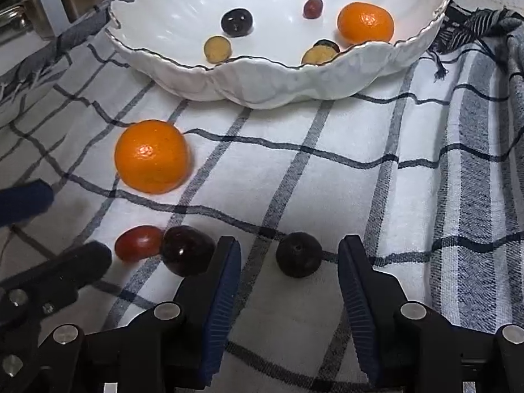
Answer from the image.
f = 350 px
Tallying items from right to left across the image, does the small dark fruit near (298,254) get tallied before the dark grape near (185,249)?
yes

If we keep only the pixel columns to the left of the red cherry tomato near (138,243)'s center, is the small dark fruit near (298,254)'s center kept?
no

